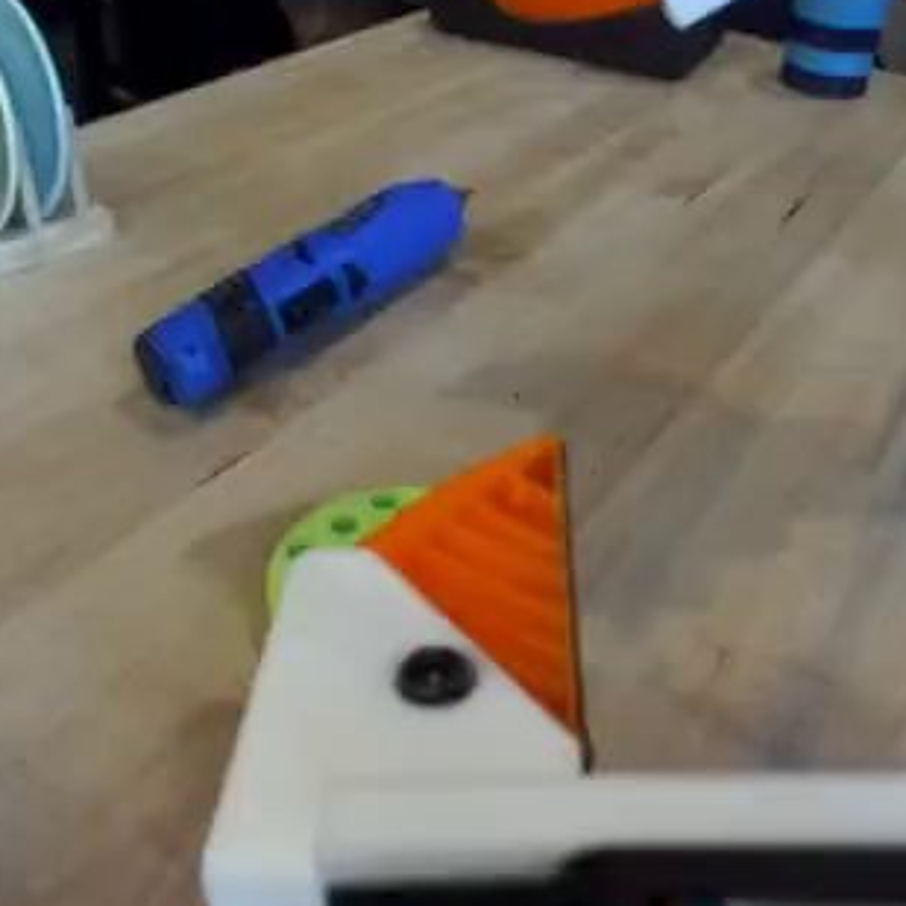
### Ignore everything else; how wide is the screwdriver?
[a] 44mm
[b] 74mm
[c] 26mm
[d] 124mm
a

